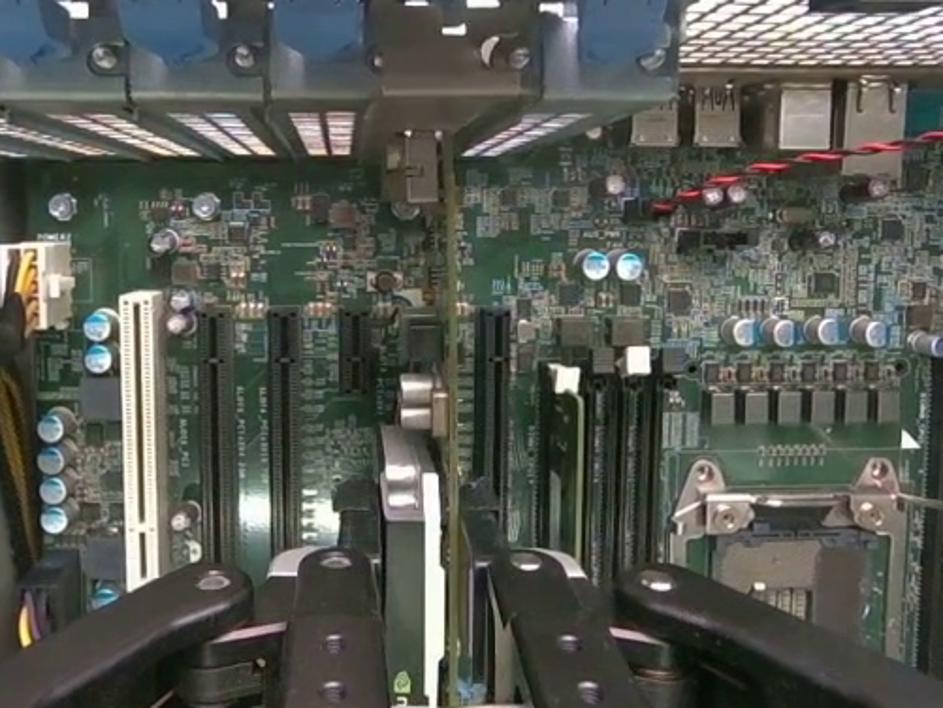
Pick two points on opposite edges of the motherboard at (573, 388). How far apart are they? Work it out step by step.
Real span ≈ 27.5 cm
Endpoints: (36, 368), (933, 402)
Span in pixels = √((933 − 36)² + (402 − 368)²) = 898 px
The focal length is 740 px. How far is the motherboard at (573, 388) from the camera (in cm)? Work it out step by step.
Depth = focal length × real span ÷ span in pixels = 740 × 27.5 ÷ 898 = 22.7 cm
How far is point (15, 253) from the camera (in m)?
0.194
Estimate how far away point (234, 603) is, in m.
0.094
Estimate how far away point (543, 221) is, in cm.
22.1
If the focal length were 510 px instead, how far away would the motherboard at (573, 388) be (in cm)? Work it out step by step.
Depth = focal length × real span ÷ span in pixels = 510 × 27.5 ÷ 898 = 15.6 cm
